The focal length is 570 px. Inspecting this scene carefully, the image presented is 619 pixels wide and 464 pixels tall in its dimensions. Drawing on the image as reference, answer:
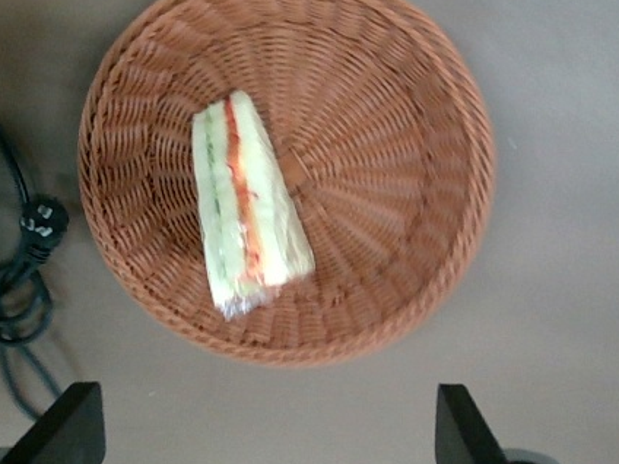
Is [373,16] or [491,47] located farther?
[491,47]

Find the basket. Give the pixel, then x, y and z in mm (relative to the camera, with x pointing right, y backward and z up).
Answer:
(431,143), at (91, -418, 66)

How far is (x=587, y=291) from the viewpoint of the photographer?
0.471 metres

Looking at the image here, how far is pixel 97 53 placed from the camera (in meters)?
0.426

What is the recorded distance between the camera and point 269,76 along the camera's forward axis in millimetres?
412

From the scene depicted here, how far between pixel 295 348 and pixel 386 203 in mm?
133

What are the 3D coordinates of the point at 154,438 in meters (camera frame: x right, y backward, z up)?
(-0.146, -0.541, -0.194)

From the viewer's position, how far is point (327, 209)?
0.442 metres

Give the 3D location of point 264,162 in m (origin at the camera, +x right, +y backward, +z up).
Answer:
(-0.030, -0.382, 0.047)

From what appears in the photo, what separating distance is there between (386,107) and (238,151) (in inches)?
4.60

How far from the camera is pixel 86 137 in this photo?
39.6cm

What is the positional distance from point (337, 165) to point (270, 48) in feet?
0.325

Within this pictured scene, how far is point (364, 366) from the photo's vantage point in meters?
0.504

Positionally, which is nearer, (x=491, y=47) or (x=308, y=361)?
(x=491, y=47)

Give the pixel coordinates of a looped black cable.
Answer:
(13,276)

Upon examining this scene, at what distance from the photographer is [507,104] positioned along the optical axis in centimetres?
42.3

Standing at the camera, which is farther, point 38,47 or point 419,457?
point 419,457

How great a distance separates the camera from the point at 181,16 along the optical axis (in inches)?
14.67

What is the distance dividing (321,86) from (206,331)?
206mm
